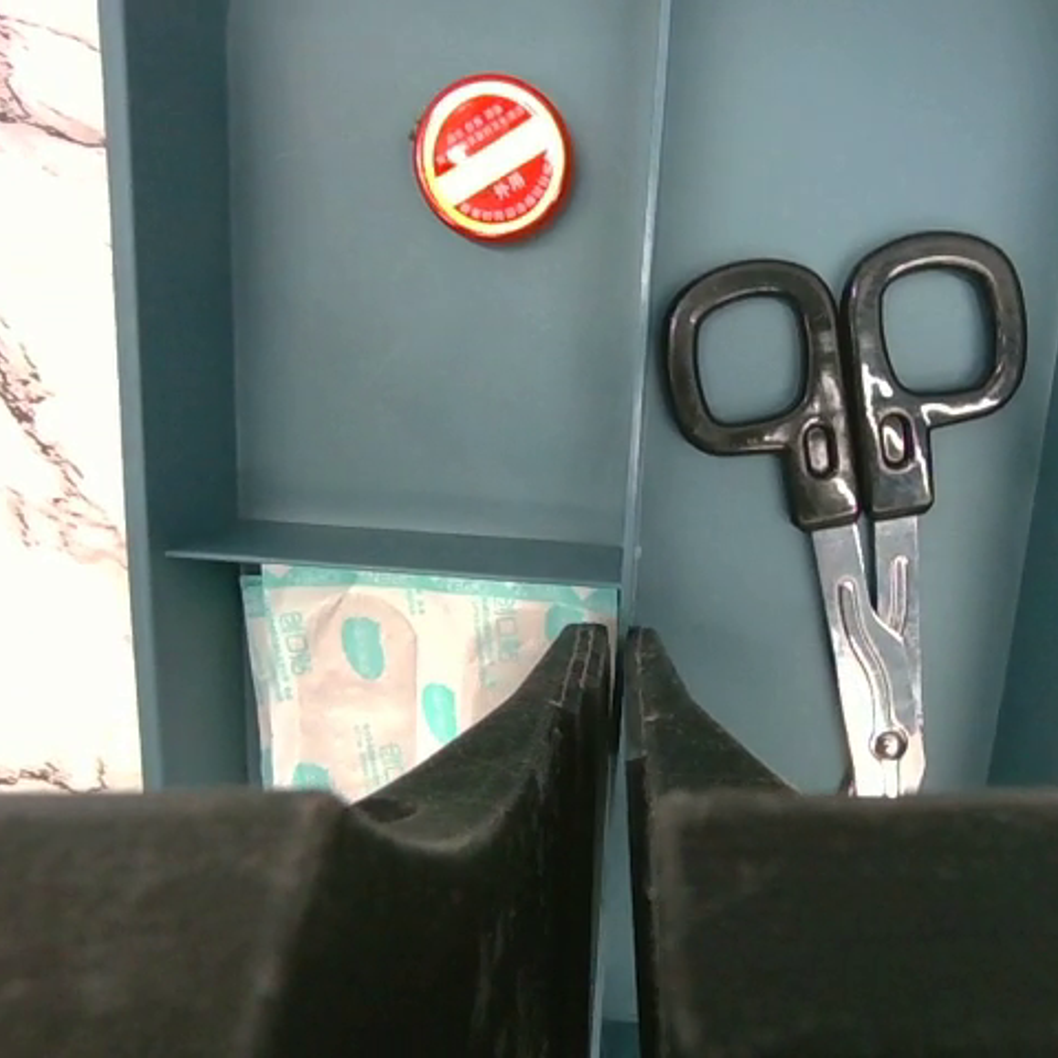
Before I pick it up, is the small red disc at pixel 492,142 wider than 0.04m? Answer yes or no.
Answer: no
From this vantage point, how far off is the divided teal tray at pixel 360,386, in m? Roughly is fine.
Answer: The depth at the divided teal tray at pixel 360,386 is 0.16m.
Work out how far the small red disc at pixel 492,142 is from the dotted gauze packet at pixel 373,666. Report lengths in m. Roughly is fine.
Answer: The direct distance between the small red disc at pixel 492,142 and the dotted gauze packet at pixel 373,666 works out to 0.10m.
How far is the small red disc at pixel 492,142 from me, looking through this camera, in m? Roughly is fine.
Answer: The range from the camera to the small red disc at pixel 492,142 is 0.14m.
